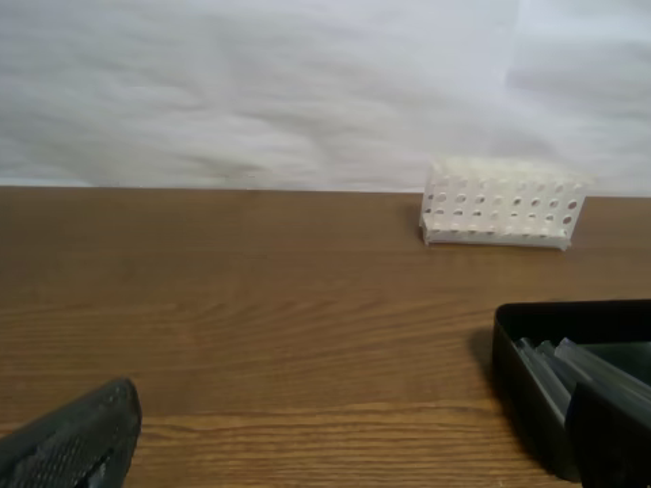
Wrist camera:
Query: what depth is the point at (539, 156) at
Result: 0.632 metres.
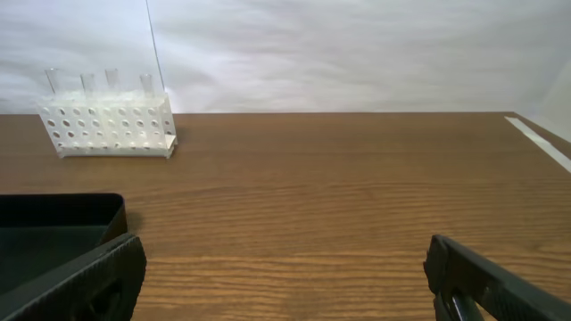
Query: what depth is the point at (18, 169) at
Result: 0.436 metres.
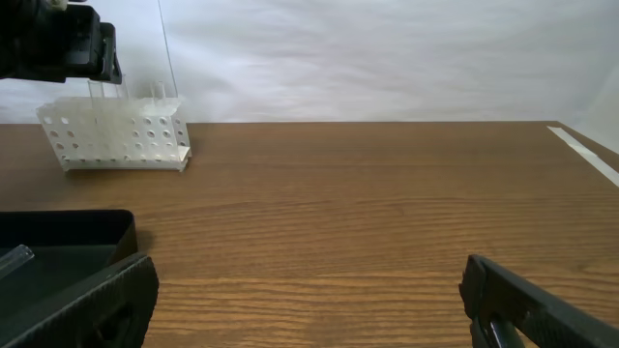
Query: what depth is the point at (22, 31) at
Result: 0.279 metres.
